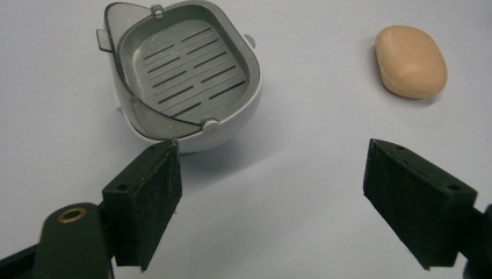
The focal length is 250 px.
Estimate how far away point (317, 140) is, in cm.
19.0
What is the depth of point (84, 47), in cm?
23.6
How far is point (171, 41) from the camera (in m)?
0.20
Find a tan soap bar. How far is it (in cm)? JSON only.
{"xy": [411, 59], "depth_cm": 21.5}
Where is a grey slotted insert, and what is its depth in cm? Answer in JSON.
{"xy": [190, 78], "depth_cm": 17.3}
